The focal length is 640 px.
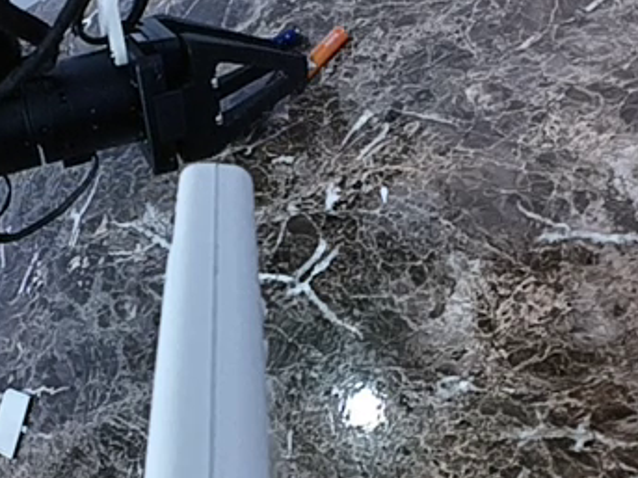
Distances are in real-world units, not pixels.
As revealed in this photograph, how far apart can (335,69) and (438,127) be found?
3.41 inches

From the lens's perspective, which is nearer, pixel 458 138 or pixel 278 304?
pixel 458 138

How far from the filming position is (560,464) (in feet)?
0.690

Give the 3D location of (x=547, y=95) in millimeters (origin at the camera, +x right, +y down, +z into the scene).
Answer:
(105, -65, 274)

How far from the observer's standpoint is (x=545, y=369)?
0.229m

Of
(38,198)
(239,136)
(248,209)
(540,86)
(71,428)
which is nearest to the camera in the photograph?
(248,209)

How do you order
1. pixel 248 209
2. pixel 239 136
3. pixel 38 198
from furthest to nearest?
1. pixel 38 198
2. pixel 239 136
3. pixel 248 209

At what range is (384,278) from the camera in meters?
0.288

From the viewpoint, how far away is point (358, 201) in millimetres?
314

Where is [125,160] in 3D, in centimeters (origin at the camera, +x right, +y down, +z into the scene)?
(-14.3, -6.0, 45.9)

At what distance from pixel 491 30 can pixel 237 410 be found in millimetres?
276

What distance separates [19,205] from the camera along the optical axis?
546mm

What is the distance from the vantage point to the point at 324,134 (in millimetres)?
346

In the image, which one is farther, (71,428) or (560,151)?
(71,428)

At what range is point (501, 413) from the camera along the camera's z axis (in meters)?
0.232

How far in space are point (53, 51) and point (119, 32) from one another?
3.5 centimetres

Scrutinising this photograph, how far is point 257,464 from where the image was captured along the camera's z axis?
78 millimetres

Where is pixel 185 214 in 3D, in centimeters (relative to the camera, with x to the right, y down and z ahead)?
(-2.5, -0.5, 11.9)

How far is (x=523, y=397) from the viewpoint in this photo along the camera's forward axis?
22.9 cm

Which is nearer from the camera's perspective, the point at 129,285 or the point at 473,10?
the point at 473,10

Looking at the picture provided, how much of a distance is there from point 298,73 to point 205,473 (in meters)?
0.309

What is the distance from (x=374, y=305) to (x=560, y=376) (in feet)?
0.302

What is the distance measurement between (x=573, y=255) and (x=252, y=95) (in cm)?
19.7
